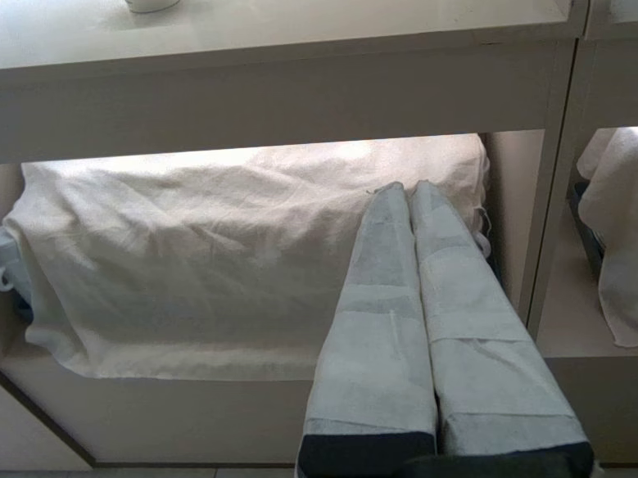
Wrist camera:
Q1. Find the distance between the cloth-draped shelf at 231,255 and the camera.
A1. The range from the camera to the cloth-draped shelf at 231,255 is 794 millimeters.

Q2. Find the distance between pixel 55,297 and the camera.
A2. The range from the camera to pixel 55,297 is 876 millimeters.

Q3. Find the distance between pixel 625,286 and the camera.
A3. The range from the camera to pixel 625,286 is 738 millimeters.

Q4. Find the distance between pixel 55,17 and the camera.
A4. The range from the camera to pixel 55,17 is 566 millimeters.

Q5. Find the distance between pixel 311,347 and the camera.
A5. The range from the camera to pixel 311,347 is 809 millimeters.

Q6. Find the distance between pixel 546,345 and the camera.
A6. The range from the camera to pixel 546,345 is 757 millimeters.

